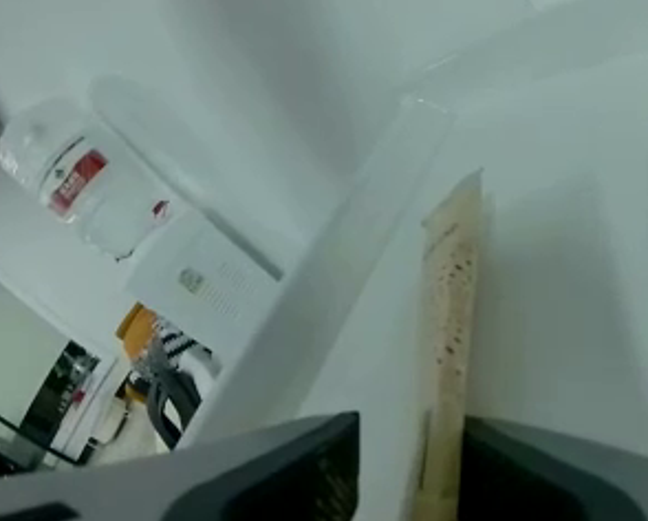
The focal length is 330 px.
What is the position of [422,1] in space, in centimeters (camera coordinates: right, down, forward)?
(7.4, -23.5, 24.6)

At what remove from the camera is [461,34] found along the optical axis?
0.817 ft

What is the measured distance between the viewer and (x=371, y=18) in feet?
0.948

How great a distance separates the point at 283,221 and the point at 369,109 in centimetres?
40.6

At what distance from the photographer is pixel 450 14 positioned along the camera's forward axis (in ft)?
0.789

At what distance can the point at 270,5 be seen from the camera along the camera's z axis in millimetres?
338

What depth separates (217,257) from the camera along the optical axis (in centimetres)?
92.1

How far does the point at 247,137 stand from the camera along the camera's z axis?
0.573 m

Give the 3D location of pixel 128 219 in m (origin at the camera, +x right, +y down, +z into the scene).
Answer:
(-0.519, -0.104, 0.874)

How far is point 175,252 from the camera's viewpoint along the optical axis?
865 mm

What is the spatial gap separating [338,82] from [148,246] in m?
0.683

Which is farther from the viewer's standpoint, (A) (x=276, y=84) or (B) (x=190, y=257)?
(B) (x=190, y=257)

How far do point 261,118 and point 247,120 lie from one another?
0.117ft

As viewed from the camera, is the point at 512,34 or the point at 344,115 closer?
the point at 512,34

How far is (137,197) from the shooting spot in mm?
877

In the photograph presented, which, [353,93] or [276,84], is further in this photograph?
[276,84]

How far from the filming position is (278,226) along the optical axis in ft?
2.569

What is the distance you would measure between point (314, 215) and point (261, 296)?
41.4cm

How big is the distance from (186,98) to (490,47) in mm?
535

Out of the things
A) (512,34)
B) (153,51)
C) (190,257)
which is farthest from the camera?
(190,257)

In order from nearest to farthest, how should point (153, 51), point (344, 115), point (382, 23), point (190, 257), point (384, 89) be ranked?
point (382, 23) → point (384, 89) → point (344, 115) → point (153, 51) → point (190, 257)

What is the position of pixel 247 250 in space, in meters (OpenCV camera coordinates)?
(-0.225, -0.029, 1.016)

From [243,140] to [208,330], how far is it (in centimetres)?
54.9
